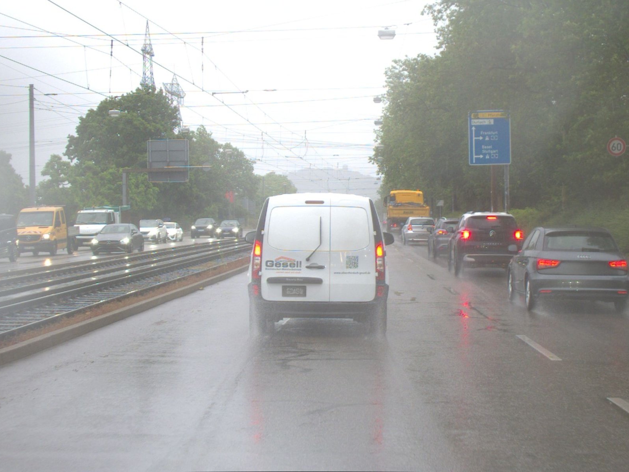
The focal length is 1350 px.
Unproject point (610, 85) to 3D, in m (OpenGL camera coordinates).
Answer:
(10.78, 5.43, -49.22)

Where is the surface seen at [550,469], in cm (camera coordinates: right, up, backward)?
(147, -144, -840)

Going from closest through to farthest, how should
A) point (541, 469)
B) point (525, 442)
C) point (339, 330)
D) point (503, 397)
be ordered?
1. point (541, 469)
2. point (525, 442)
3. point (503, 397)
4. point (339, 330)

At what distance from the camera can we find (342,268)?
15.9 metres

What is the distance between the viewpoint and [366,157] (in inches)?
625

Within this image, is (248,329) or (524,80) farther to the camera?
(524,80)

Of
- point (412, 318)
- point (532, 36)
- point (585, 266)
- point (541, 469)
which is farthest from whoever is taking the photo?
point (532, 36)

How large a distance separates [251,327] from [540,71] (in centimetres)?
4764

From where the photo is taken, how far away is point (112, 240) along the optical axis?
62998 millimetres

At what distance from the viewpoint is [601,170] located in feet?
190

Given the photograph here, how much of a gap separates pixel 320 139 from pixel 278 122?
21.3 inches

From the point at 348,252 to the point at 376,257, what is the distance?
1.09 ft

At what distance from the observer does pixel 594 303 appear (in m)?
20.7

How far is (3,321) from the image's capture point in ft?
74.6

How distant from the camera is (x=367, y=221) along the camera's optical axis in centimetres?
1599

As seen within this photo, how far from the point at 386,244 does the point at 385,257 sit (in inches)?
6.5

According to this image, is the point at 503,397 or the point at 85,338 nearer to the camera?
the point at 503,397

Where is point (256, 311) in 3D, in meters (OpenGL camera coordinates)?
(-0.67, -0.87, -15.72)

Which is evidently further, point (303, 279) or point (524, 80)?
point (524, 80)

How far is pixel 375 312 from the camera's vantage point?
15889mm

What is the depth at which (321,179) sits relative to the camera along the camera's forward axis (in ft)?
52.4

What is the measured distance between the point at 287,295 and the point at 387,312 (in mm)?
1200

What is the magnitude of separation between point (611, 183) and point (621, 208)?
178 inches
